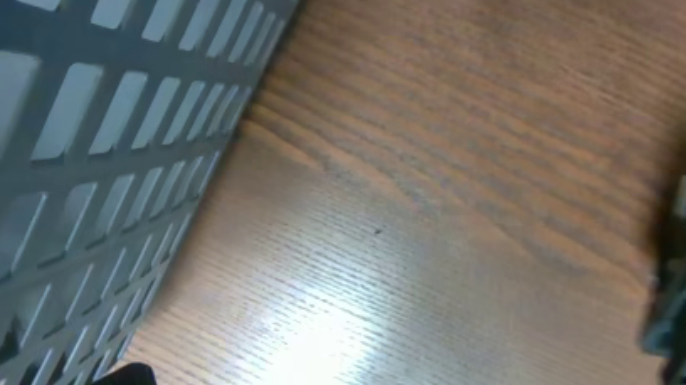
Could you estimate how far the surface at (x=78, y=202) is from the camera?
Depth: 17.4 cm.
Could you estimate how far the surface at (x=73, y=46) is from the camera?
Depth: 13.4 cm.
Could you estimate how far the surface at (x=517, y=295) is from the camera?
Depth: 31.1 cm.
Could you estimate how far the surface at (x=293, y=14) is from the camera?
Depth: 32.5 cm.
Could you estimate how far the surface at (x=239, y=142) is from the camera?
Depth: 33.8 cm.
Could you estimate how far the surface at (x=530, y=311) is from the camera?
Depth: 31.0 cm.
